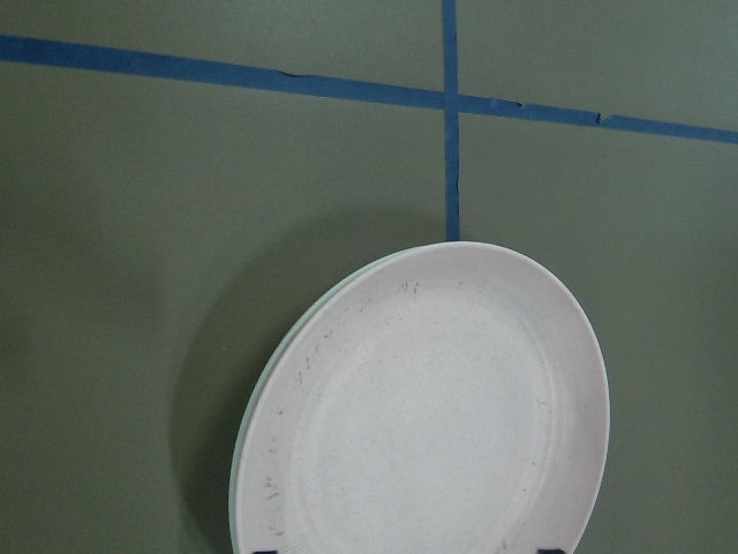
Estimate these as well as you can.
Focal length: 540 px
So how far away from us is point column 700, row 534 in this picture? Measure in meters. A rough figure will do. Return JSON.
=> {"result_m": 0.45}
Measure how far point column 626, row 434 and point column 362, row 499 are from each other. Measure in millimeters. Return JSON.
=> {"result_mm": 229}
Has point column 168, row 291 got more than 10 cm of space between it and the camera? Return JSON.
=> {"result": true}
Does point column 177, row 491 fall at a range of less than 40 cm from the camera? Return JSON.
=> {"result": true}
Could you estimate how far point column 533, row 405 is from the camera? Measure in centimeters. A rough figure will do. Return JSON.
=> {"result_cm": 33}
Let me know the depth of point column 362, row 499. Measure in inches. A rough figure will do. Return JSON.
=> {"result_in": 11}
